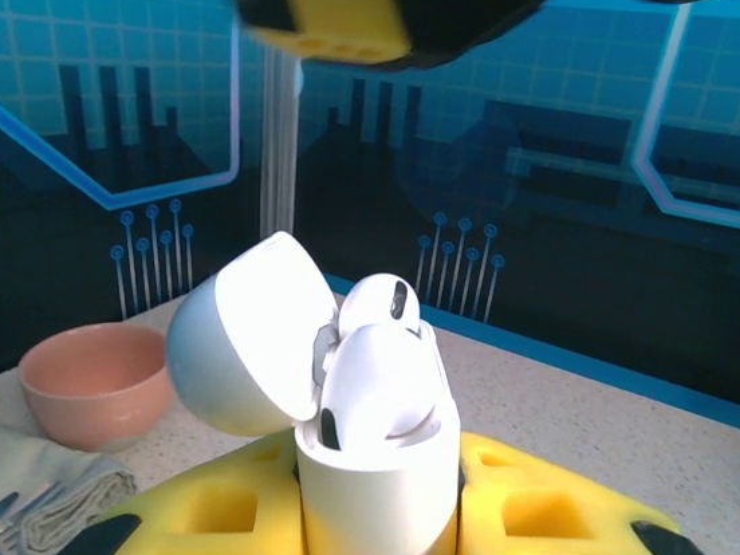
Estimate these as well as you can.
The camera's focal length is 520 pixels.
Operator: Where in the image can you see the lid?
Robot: <236, 339>
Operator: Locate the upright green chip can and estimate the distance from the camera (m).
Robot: upright green chip can not visible
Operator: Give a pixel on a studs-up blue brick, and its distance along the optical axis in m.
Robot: not in this picture
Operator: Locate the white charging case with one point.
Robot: <377, 500>
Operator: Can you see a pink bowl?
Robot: yes
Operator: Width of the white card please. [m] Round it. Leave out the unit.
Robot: not in frame
